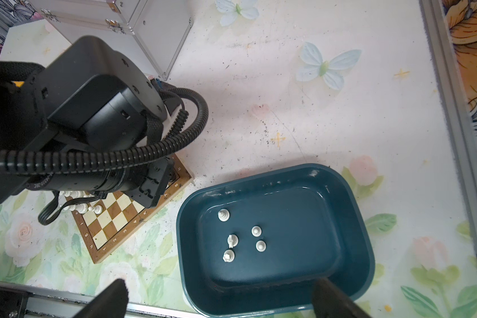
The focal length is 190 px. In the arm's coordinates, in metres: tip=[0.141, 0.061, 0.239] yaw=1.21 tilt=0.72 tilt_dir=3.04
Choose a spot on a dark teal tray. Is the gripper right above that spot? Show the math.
Dark teal tray: pixel (306, 212)
Going straight down, the gripper lands at: (249, 245)
Error right in the picture ~ 0.093 m
Error up in the picture ~ 0.048 m
Picture right, in the arm's axes = (cos(yaw), sin(yaw)) = (cos(1.21), sin(1.21)) = (0.353, 0.936)
Picture up, in the arm's axes = (-sin(yaw), cos(yaw)) = (-0.936, 0.353)
Move = error right * picture right + error up * picture up = 0.093 * (0.353, 0.936) + 0.048 * (-0.936, 0.353) = (-0.012, 0.104) m
New position = tip + move = (0.141, 0.061) + (-0.012, 0.104) = (0.129, 0.165) m
Length of the move = sqrt((-0.012)**2 + 0.104**2) = 0.105 m
Lined up (within 0.02 m)? 0.105 >= 0.02, so no
